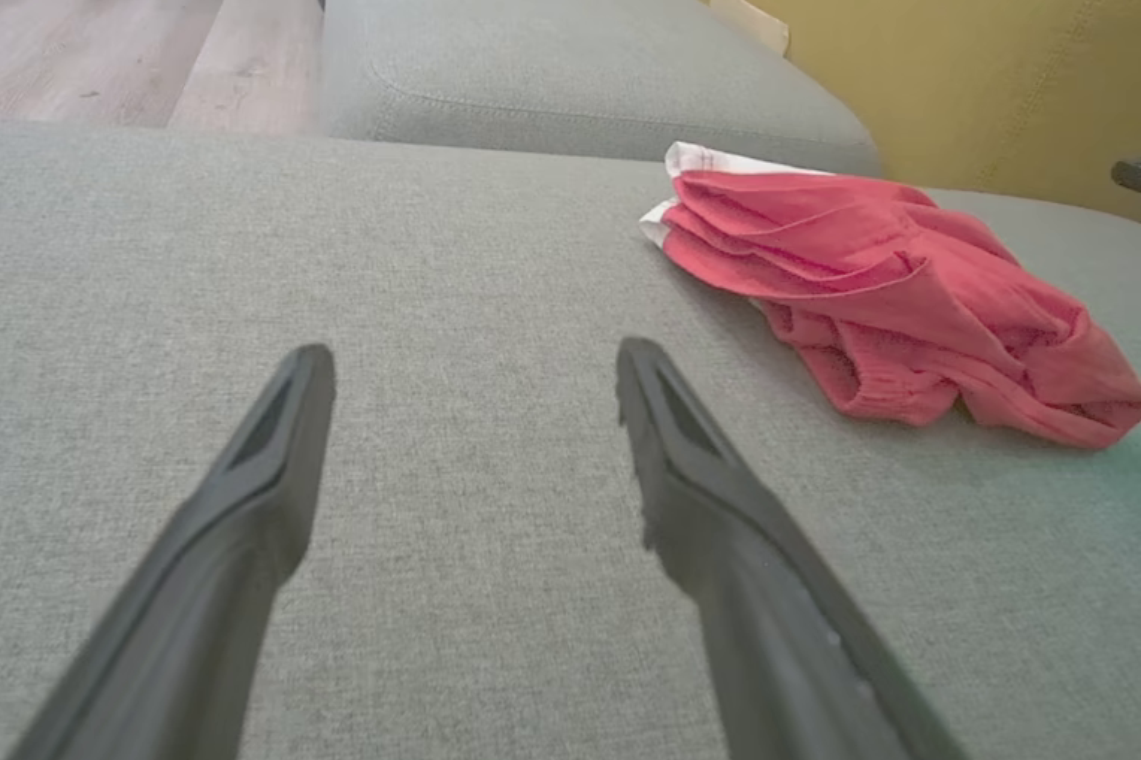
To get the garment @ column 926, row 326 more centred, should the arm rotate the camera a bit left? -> No.
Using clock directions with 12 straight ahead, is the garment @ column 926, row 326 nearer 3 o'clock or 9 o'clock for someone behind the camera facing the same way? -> 3 o'clock.
